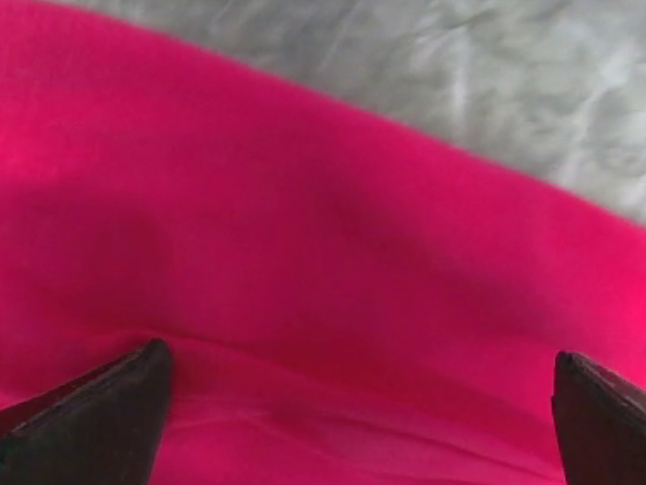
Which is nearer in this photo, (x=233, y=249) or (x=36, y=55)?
(x=36, y=55)

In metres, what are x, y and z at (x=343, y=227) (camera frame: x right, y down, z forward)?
(0.005, -0.003, 0.155)

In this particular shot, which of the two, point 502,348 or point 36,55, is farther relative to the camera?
point 502,348

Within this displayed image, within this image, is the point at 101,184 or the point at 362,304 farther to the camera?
the point at 362,304

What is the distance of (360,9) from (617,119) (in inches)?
2.83

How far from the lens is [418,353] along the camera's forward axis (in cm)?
16.5

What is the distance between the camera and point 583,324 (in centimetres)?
17.4

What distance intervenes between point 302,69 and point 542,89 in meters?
0.06

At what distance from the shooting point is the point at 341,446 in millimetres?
176

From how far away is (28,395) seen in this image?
0.15m

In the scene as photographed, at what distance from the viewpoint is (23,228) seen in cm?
14.1

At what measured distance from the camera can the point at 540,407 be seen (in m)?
0.18

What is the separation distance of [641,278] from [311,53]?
0.354ft

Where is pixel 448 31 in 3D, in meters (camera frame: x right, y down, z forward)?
(0.028, -0.046, 0.149)

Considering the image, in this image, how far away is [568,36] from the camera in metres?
0.15

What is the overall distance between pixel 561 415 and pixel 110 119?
0.11 meters

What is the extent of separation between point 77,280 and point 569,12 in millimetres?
125

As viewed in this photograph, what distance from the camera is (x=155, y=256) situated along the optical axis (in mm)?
148

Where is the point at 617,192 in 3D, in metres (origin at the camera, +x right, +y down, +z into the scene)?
(0.078, -0.013, 0.172)

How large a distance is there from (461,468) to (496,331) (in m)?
0.04

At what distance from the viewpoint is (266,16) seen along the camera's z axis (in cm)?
14.0
